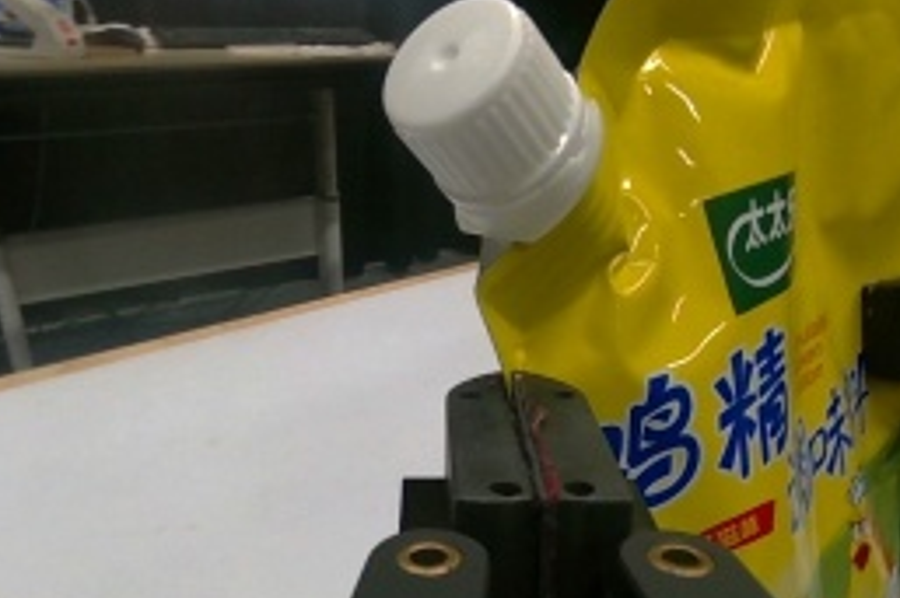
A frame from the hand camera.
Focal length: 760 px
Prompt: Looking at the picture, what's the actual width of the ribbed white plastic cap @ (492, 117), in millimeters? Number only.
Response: 21

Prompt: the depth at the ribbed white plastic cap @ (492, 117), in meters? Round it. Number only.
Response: 0.09

